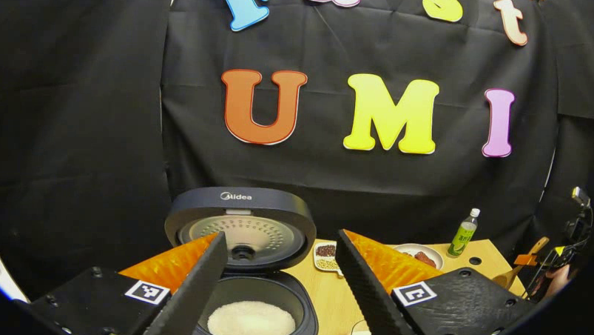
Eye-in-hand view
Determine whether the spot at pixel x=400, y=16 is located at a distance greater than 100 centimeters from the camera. no
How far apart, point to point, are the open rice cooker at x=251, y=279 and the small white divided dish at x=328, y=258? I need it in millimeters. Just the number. 316
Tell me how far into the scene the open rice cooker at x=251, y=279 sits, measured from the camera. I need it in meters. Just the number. 0.425
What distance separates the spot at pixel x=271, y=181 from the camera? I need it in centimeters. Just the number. 87.6
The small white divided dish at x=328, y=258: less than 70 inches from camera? yes
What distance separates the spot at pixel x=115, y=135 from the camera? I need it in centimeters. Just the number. 65.2
